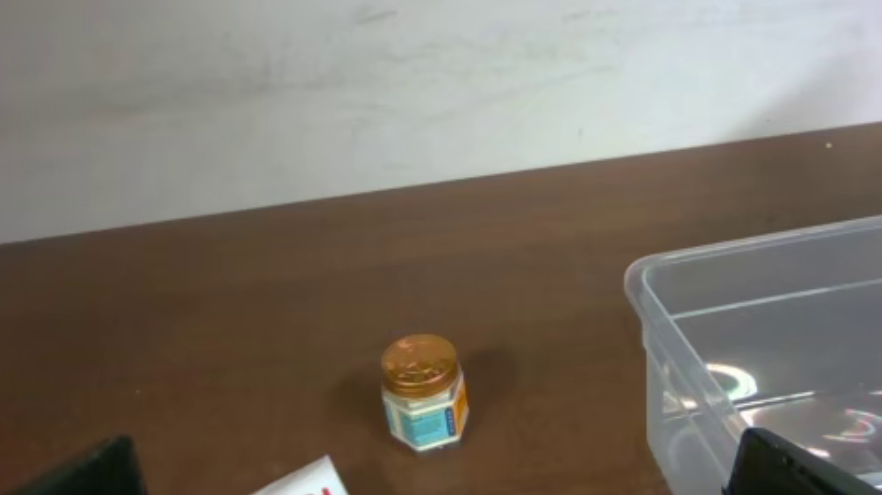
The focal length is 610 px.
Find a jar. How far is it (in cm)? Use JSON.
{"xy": [426, 408], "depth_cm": 30.7}
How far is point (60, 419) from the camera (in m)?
0.39
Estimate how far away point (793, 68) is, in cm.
60.1
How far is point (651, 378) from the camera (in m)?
0.27
